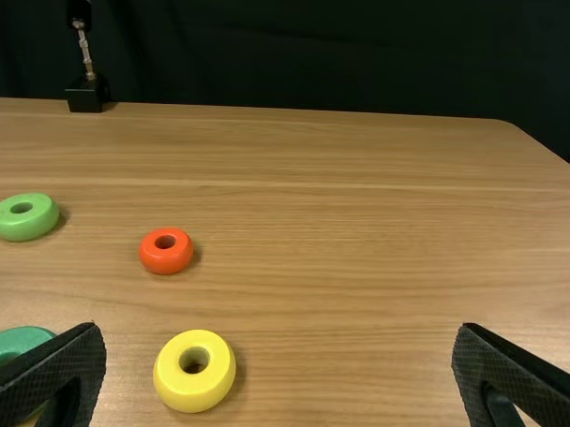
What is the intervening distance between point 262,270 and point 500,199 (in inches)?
12.07

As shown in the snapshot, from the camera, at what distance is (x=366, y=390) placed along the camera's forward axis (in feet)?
0.763

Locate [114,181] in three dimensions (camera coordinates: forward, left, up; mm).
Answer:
(396, 188, 36)

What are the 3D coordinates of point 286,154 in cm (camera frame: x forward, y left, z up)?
(47.8, -0.2, 7.7)

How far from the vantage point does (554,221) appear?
1.329 ft

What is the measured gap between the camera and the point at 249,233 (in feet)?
1.136

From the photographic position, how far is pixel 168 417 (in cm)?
20.9

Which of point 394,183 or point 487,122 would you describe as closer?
point 394,183

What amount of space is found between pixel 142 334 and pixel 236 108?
0.425 metres

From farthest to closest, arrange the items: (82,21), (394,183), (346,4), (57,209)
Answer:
(346,4)
(82,21)
(394,183)
(57,209)

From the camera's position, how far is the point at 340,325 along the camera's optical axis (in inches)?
10.67

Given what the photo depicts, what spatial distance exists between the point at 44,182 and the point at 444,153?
510mm

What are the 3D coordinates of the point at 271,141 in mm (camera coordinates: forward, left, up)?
(505, 19, 100)

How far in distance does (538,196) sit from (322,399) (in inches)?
15.29

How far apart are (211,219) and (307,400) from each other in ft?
0.631

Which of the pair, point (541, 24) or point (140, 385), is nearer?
point (140, 385)

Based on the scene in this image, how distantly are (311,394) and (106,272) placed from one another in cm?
18.6

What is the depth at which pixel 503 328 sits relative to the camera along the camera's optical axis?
0.281 metres

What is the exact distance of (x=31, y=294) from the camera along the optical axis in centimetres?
26.8

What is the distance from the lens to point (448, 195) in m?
0.430

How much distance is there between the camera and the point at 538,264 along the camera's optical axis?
34.5 centimetres

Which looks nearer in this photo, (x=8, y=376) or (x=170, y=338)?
(x=8, y=376)

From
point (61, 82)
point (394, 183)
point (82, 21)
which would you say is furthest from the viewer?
point (61, 82)
